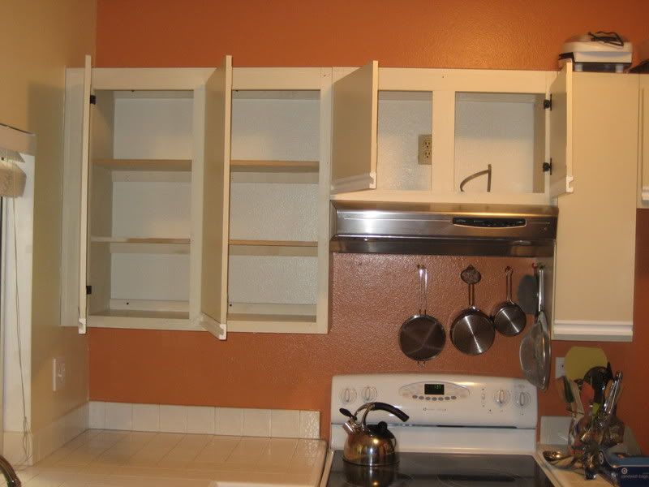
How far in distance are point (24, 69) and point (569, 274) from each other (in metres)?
1.92

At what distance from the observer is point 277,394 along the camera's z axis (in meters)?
2.70

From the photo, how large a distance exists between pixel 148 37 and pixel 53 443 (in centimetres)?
159

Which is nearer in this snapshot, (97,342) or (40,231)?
(40,231)

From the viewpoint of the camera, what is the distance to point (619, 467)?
2.15 metres

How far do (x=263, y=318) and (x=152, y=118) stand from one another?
0.95 m

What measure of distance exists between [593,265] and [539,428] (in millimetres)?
752

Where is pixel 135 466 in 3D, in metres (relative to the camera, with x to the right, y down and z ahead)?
(-0.64, 0.75, 2.27)

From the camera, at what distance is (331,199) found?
2361mm

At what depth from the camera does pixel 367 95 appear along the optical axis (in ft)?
6.83

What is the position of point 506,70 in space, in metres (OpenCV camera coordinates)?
(0.67, -0.63, 2.47)

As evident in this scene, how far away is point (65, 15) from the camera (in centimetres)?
244

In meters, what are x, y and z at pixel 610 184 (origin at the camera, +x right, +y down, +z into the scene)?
(0.96, -0.20, 2.27)

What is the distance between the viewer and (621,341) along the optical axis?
2420mm

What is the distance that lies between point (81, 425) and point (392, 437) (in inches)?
47.8

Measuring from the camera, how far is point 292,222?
2.71 metres

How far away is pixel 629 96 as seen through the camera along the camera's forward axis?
2262mm

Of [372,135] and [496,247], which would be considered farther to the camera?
[496,247]

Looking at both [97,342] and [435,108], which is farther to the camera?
[97,342]

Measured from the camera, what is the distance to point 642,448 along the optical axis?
2.64 m

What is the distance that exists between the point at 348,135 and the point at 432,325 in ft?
2.85
